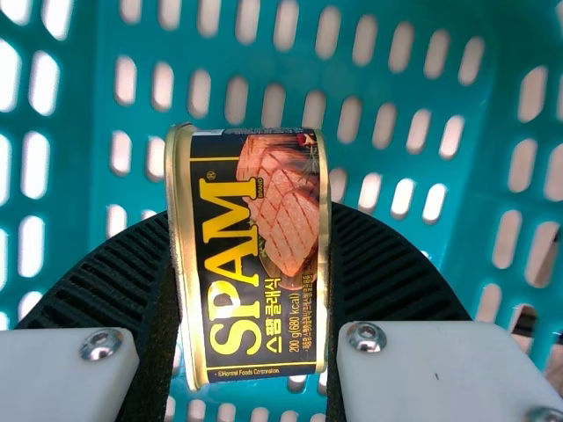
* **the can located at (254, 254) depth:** 104 mm
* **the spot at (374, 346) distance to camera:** 66 mm
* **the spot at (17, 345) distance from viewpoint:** 67 mm
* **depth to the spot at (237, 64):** 158 mm
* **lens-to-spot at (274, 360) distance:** 111 mm
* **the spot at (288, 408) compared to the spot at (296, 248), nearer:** the spot at (296, 248)
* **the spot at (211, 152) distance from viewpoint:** 99 mm
